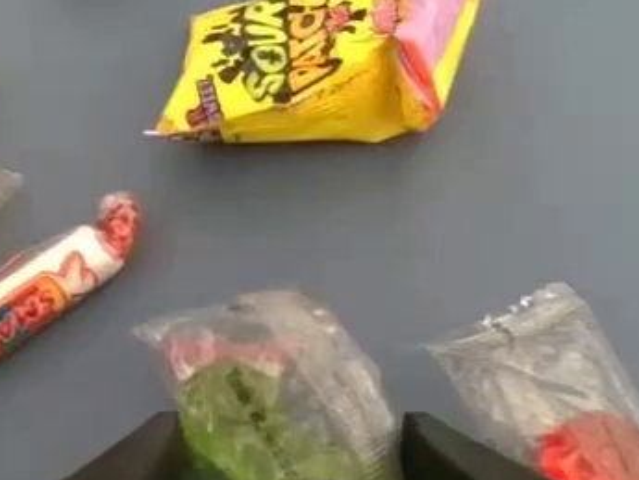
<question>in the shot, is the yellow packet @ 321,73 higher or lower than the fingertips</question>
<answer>higher</answer>
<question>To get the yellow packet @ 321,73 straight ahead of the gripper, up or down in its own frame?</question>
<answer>up</answer>
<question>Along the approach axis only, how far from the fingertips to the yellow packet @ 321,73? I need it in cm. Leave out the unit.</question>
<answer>5.2</answer>
